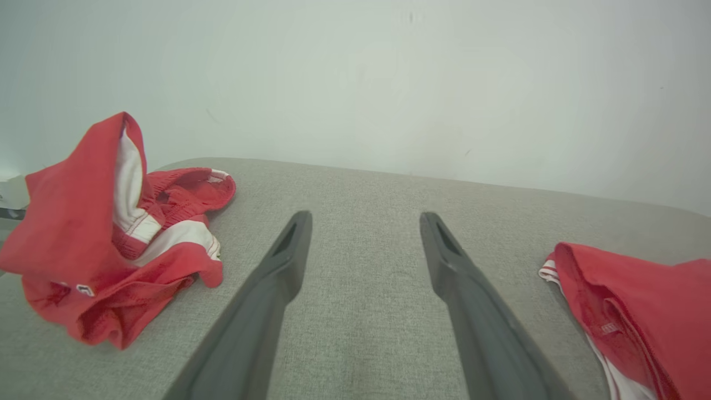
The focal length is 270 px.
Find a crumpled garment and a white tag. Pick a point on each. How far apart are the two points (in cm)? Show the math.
Crumpled garment: at (72, 223), depth ~ 16.1 cm
White tag: at (84, 289), depth ~ 16.4 cm
Difference across the image ~ 4.3 cm
Depth difference = 16.4 - 16.1 = 0.3 cm
Straight-line distance = sqrt(difference across the image**2 + depth difference**2) = sqrt(4.3**2 + 0.3**2) = 4.3 cm
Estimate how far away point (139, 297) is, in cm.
18.0
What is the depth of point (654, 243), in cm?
33.4
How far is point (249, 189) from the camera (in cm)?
35.8
